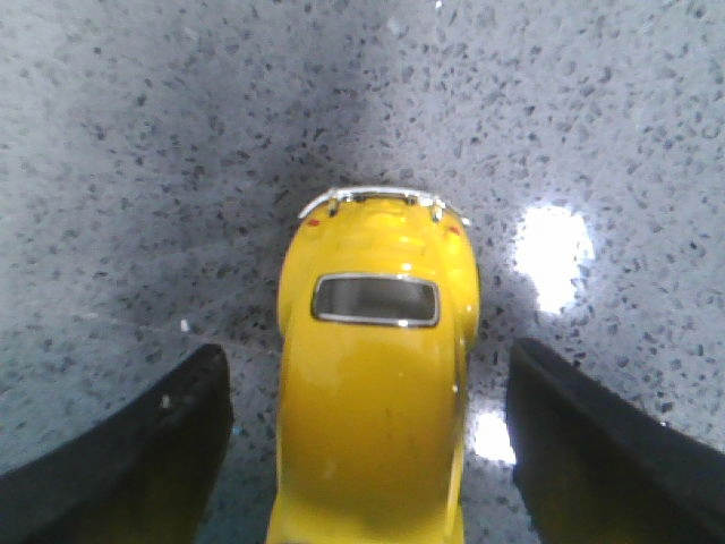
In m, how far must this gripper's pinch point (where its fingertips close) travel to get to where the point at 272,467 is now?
0.050

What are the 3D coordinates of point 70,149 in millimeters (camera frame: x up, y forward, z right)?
(27, 150, -78)

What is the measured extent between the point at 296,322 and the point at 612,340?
81 mm

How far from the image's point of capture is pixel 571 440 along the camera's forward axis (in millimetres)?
85

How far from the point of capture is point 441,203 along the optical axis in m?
0.137

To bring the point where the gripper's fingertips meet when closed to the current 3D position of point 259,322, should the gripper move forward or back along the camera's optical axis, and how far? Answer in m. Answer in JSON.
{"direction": "forward", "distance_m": 0.033}

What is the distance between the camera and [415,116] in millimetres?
142

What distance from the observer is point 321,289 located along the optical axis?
0.117 metres

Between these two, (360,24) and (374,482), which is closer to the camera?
(374,482)

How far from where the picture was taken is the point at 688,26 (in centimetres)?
13.5

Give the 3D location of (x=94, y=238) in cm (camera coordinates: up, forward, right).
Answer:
(0.3, 15.2, -7.2)

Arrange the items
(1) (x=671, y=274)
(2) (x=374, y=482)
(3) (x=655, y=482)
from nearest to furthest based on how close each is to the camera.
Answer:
(3) (x=655, y=482) < (2) (x=374, y=482) < (1) (x=671, y=274)

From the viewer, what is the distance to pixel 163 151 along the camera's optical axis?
0.148m

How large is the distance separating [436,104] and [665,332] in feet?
0.265

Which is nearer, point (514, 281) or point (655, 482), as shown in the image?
point (655, 482)

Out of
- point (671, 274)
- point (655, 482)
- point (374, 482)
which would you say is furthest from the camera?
point (671, 274)

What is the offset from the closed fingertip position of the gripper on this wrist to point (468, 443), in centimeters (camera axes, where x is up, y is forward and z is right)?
(-1.8, 3.1, 2.8)

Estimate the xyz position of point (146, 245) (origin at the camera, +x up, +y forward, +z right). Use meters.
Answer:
(0.001, 0.150, -0.058)

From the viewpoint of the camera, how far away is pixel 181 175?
148 millimetres

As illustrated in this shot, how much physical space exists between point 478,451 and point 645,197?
7.7 centimetres

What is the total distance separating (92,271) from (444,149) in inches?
3.92

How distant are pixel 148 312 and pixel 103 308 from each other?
13 mm

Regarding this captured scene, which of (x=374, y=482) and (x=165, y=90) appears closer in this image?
(x=374, y=482)

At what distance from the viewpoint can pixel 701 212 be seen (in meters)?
0.138

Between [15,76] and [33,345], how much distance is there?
0.073m

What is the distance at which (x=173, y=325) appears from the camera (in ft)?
0.497

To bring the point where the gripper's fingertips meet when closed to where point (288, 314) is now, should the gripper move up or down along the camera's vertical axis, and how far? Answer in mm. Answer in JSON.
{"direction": "up", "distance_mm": 18}
